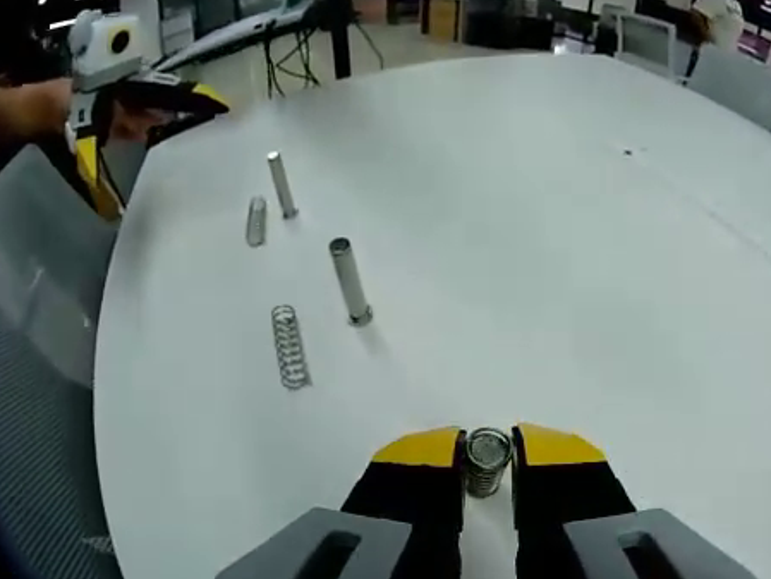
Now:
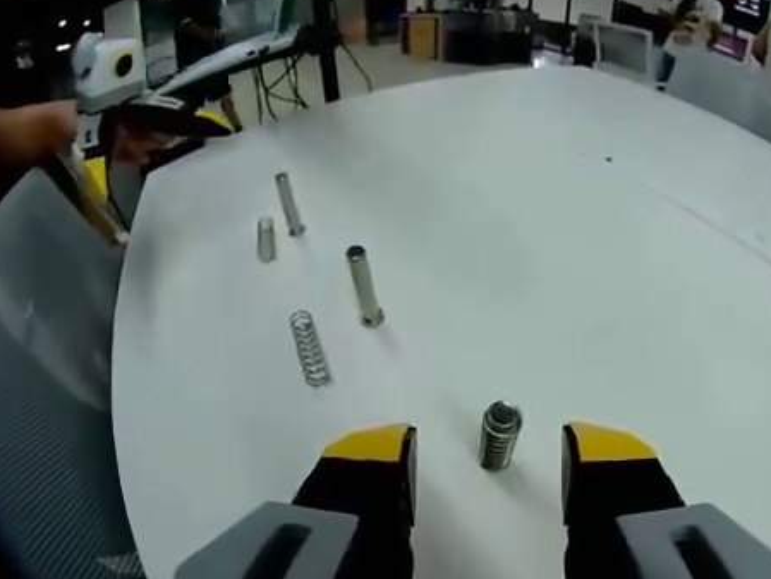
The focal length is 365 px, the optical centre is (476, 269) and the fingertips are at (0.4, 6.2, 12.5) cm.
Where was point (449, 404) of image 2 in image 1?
[433, 411]
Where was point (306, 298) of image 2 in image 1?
[292, 289]
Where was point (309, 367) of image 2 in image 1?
[286, 367]
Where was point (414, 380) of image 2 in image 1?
[400, 384]
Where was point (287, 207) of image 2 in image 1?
[281, 190]
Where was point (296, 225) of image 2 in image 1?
[289, 209]
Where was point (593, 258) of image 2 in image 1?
[604, 262]
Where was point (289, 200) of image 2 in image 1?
[282, 183]
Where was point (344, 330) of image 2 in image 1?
[326, 329]
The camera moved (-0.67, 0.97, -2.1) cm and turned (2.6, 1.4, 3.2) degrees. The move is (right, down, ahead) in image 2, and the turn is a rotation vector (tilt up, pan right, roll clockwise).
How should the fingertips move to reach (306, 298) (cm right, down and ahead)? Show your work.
Match in image 1: (292, 289)
Lens distortion: too large to triangulate
Depth by eye ≈ 24.6 cm
Right of the camera ≈ -12.4 cm
Down from the camera ≈ 2.1 cm
From the fingertips = (right, down, depth) - fingertips = (-12.4, 2.1, 24.6) - (0.4, 6.2, 12.5) = (-12.8, -4.1, 12.1) cm
Would the fingertips close on that exact spot? no
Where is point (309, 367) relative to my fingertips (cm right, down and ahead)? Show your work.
Match in image 1: (286, 367)
Lens distortion: too large to triangulate
Depth by eye ≈ 20.0 cm
Right of the camera ≈ -10.2 cm
Down from the camera ≈ 6.0 cm
From the fingertips = (right, down, depth) - fingertips = (-10.2, 6.0, 20.0) - (0.4, 6.2, 12.5) = (-10.6, -0.2, 7.5) cm
Would the fingertips close on that exact spot? no
